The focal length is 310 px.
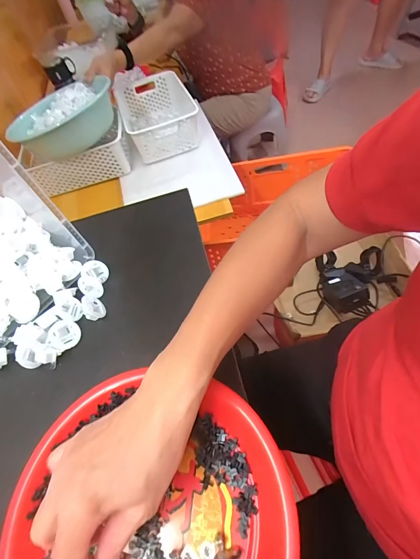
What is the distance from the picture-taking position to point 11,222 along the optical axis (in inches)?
17.03

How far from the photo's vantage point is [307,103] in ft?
6.437

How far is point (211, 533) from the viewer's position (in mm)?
247

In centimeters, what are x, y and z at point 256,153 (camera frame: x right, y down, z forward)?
(25.3, -68.8, 170.1)

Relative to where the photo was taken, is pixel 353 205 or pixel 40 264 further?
pixel 40 264

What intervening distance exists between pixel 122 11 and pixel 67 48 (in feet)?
1.334

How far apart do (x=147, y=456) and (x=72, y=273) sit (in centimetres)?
28.2

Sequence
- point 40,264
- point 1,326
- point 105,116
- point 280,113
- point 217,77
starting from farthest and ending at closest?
point 280,113 > point 217,77 > point 105,116 > point 40,264 > point 1,326

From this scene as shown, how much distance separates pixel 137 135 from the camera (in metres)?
0.863

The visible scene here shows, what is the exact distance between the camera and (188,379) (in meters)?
0.227

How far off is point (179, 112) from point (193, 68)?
0.264 m

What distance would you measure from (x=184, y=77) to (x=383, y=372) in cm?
131.3

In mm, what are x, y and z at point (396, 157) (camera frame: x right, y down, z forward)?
(122, -80, 204)

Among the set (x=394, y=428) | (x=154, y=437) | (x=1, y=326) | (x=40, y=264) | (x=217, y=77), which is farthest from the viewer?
(x=217, y=77)

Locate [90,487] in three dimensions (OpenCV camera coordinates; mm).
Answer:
(-72, 126, 189)

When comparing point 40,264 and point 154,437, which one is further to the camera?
point 40,264

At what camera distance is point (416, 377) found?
26.1cm

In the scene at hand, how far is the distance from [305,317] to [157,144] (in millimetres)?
636

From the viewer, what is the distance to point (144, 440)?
0.205 m

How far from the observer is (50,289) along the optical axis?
0.395 metres

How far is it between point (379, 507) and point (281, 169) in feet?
3.845

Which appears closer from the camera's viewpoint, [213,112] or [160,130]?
[160,130]

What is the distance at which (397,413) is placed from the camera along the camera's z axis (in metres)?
0.274
